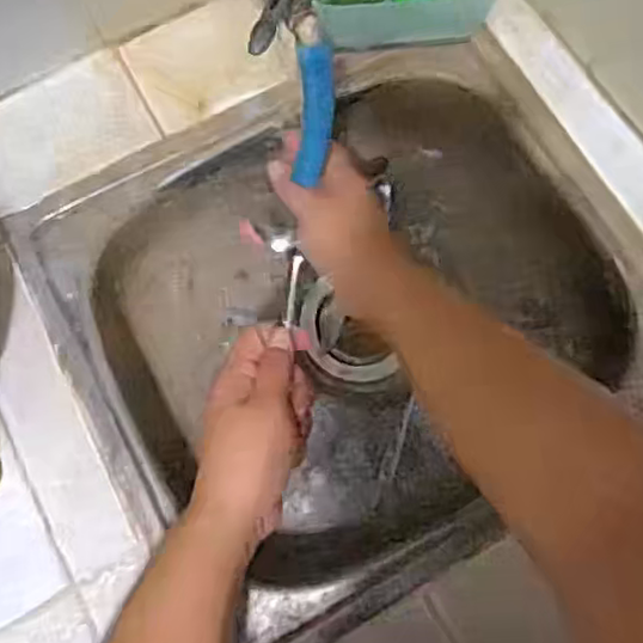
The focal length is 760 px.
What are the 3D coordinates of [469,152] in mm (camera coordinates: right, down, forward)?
(134, -154, 673)

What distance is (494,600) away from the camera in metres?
0.54

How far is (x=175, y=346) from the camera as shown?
0.72 m

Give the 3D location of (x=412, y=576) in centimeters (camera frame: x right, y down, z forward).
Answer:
(6.3, 17.2, 55.2)

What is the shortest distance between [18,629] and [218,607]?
20.4 cm

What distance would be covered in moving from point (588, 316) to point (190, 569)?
1.249ft

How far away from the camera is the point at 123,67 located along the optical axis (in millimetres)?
631

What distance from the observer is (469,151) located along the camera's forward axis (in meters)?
0.67

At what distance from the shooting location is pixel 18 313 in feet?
1.93

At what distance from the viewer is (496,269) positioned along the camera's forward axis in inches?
27.50

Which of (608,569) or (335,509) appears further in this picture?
(335,509)

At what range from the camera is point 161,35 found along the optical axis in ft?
2.10

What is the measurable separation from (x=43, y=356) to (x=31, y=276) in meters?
0.06

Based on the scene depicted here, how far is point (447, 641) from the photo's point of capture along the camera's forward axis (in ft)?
1.79

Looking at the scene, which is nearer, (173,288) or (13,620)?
(13,620)

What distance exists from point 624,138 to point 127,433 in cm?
45.8

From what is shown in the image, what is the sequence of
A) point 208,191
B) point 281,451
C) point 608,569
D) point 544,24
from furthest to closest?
point 208,191 → point 544,24 → point 281,451 → point 608,569

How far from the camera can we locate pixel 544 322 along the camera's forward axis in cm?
66.6

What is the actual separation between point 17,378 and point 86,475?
0.09 m

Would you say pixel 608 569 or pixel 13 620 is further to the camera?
pixel 13 620

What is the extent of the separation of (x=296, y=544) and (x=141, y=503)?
14.3 centimetres

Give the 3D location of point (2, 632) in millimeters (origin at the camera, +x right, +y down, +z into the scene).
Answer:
(-214, 205, 548)

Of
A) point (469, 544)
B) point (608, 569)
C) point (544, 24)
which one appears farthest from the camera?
point (544, 24)
